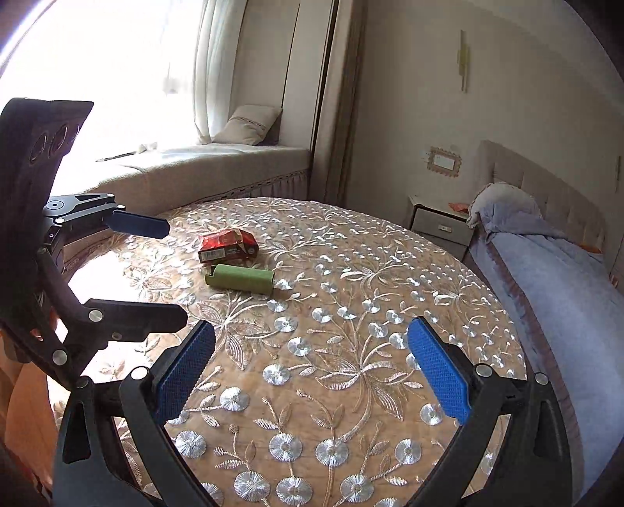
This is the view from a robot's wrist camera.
<question>If you stretched a string from the point at (339, 59) straight to the point at (428, 89), how long would it be?</question>
<answer>76 cm.</answer>
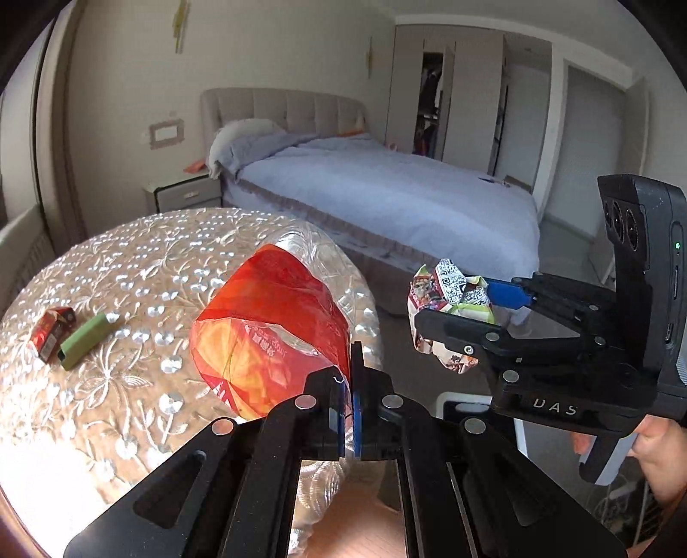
<question>If you stretched a string from the point at (170, 425) straight to the point at (540, 408), how long would it be?</question>
<answer>25 cm.</answer>
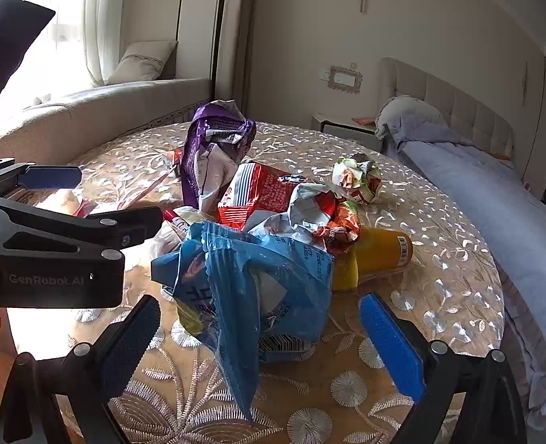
<question>If you stretched a string from the point at (210, 335) straight to the point at (258, 283), how long would it be?</question>
<answer>5 cm.</answer>
